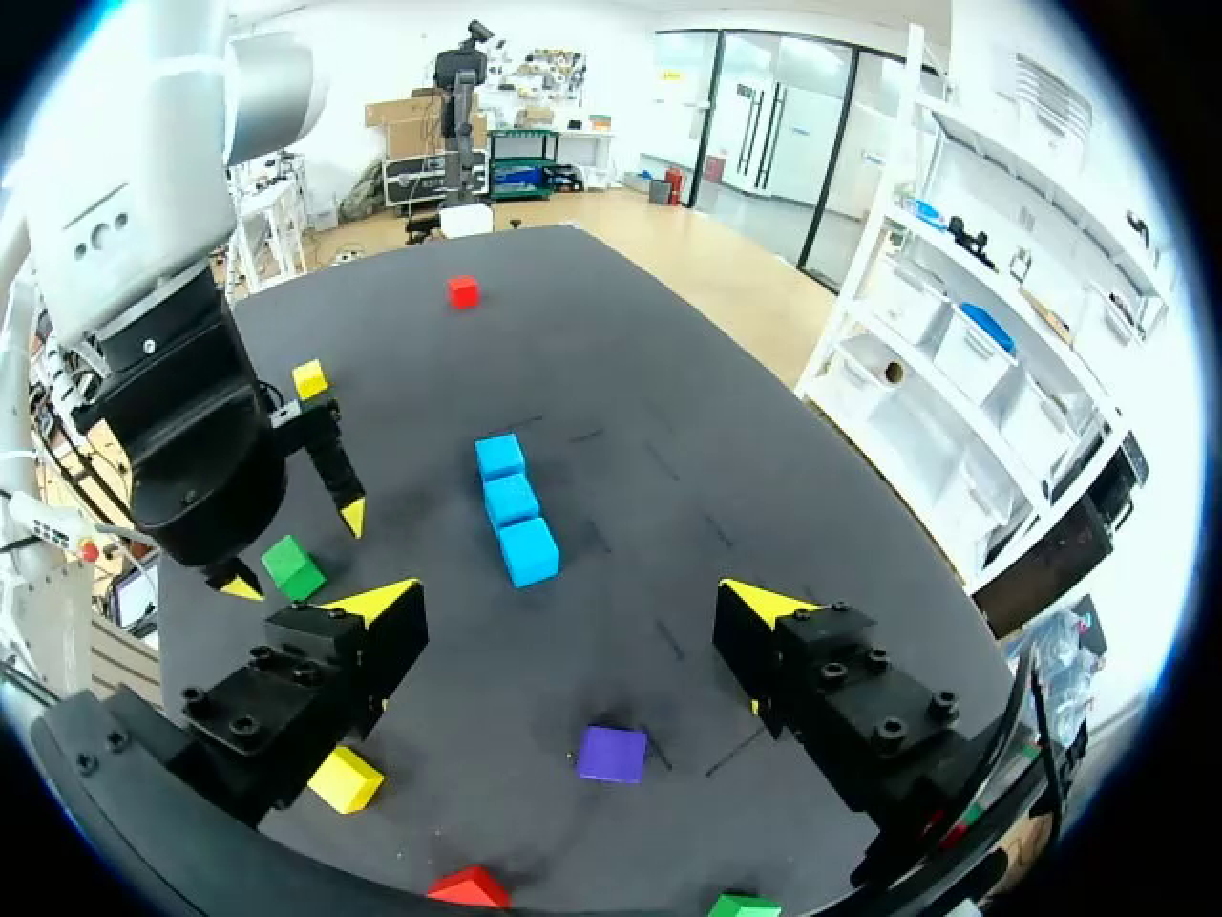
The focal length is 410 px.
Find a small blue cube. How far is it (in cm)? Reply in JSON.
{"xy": [527, 545], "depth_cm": 23.8}
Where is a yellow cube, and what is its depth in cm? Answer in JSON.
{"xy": [308, 377], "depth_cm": 32.2}
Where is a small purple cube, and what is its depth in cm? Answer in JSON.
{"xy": [613, 753], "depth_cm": 15.8}
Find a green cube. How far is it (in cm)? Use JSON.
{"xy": [294, 574], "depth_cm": 20.0}
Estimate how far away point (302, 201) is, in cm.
245.0
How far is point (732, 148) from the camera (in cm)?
294.4
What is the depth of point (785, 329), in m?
2.085
